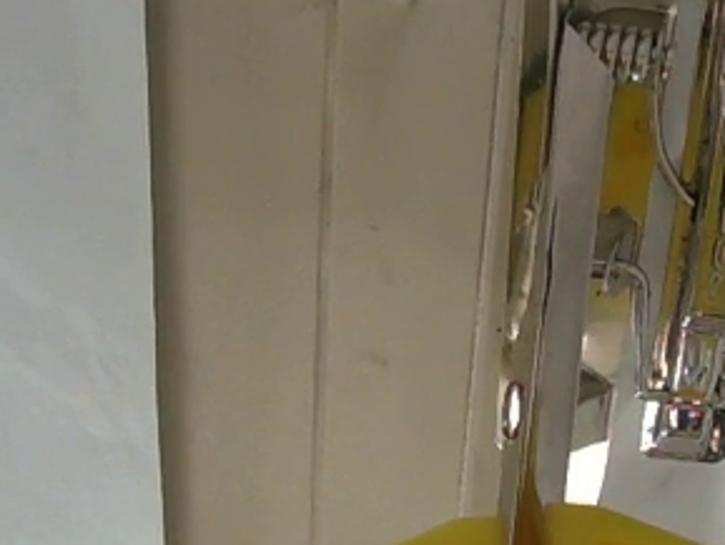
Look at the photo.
i need the depth for the clip located at (718, 187)
Roughly is fine. Tell me briefly.

Close to 10 cm.

Which is nearer to us in this shot, point (8, 340) or point (380, 36)? Answer in a sentence.

The nearer one is point (380, 36).

Give me the depth of point (359, 342). Roughly is fine. Tell me briefly.

Maybe 12 cm.

Depth to point (513, 41), please. Roughly is fine. Tell me briefly.

Looks like 10 cm.

In this photo, does point (282, 317) lie less than 20 cm from the point the shot was taken from? Write 1 for yes and 0 for no.

1

